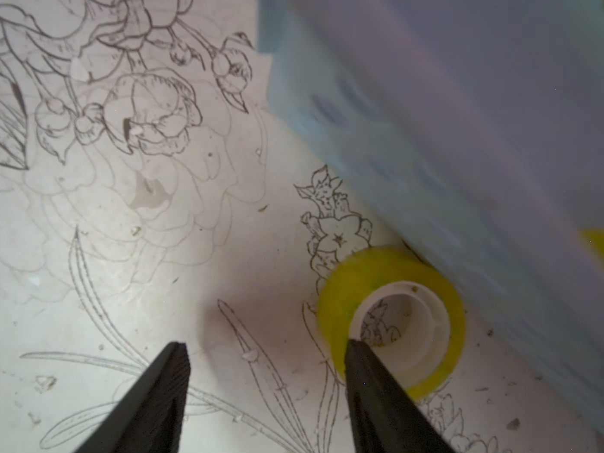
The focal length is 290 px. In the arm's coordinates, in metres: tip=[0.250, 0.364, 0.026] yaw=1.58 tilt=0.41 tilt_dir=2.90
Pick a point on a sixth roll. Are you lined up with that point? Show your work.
Sixth roll: pixel (365, 268)
Going straight down, the gripper lands at: (263, 332)
Error right in the image ≈ 0.036 m
Error up in the image ≈ 0.026 m
Image right, in the arm's axes = (cos(yaw), sin(yaw)) = (cos(1.58), sin(1.58)) = (-0.009, 1.000)
Image up, in the arm's axes = (-sin(yaw), cos(yaw)) = (-1.000, -0.009)
Move = error right × image right + error up × image up = 0.036 × (-0.009, 1.000) + 0.026 × (-1.000, -0.009) = (-0.026, 0.036) m
New position = tip + move = (0.250, 0.364) + (-0.026, 0.036) = (0.224, 0.400) m
Length of the move = √((-0.026)² + 0.036²) = 0.044 m
Lined up (within 0.02 m)? 0.044 ≥ 0.02, so no
